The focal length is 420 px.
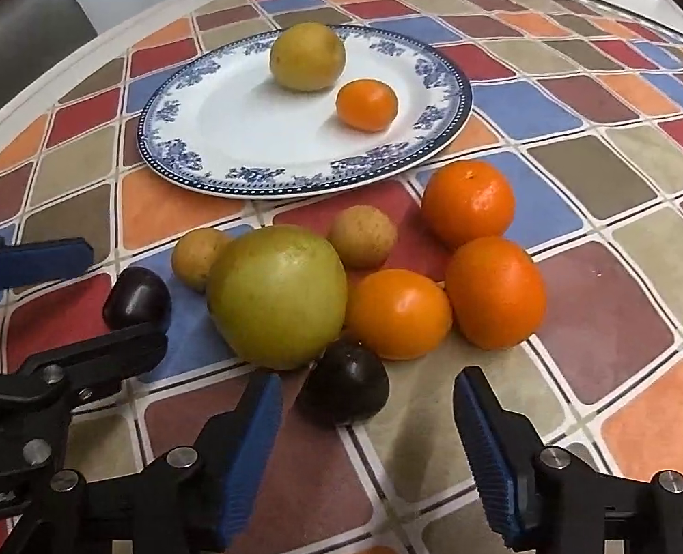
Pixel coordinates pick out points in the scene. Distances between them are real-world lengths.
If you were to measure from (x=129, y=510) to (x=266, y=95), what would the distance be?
0.265 meters

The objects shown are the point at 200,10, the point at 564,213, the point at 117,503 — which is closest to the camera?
the point at 117,503

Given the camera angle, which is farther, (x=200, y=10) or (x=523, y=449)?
(x=200, y=10)

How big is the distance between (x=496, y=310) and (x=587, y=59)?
34.4cm

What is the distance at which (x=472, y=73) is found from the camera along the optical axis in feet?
0.940

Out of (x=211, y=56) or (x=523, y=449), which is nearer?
(x=523, y=449)

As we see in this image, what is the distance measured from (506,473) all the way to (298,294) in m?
0.079

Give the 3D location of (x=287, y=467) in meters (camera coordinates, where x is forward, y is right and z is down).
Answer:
(0.133, -0.019, 0.065)

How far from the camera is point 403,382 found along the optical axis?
0.491 ft

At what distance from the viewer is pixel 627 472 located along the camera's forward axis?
0.390ft

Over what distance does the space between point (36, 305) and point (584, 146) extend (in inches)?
13.24

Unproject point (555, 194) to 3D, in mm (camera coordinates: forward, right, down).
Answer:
(205, 116, -44)

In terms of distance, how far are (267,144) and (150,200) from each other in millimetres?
74

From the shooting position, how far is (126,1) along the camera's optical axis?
85.0cm

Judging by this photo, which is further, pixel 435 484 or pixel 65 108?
pixel 65 108

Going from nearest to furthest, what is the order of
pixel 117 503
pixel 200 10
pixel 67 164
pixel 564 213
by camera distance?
pixel 117 503 < pixel 564 213 < pixel 67 164 < pixel 200 10

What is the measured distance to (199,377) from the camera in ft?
0.507

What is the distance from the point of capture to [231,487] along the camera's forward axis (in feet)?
0.246

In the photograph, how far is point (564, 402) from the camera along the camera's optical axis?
13.9cm

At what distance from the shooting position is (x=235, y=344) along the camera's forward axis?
0.133 metres

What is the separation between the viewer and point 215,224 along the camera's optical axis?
20.1 cm

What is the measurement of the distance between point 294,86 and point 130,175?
120 mm

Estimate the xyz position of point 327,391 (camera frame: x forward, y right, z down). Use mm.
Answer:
(131, -5, 37)
